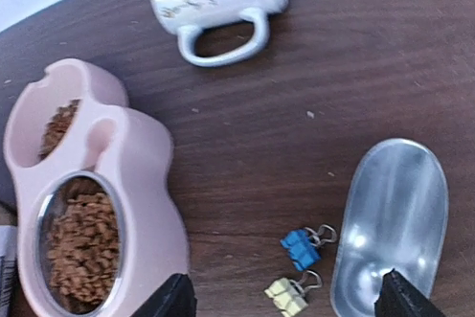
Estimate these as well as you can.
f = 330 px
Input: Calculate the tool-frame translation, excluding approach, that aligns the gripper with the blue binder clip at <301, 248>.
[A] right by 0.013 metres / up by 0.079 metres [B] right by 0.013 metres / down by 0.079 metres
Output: B
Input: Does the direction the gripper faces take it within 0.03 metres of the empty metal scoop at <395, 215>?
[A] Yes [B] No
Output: B
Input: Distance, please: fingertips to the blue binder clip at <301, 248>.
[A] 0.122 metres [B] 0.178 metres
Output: A
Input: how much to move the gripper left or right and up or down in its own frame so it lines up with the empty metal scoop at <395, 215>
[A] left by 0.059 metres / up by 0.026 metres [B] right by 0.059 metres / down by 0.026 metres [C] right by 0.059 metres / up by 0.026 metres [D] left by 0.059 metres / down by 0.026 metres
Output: B
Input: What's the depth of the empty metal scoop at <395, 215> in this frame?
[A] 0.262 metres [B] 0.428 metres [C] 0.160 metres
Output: C
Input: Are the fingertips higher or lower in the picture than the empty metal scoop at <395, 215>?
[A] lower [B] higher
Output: A
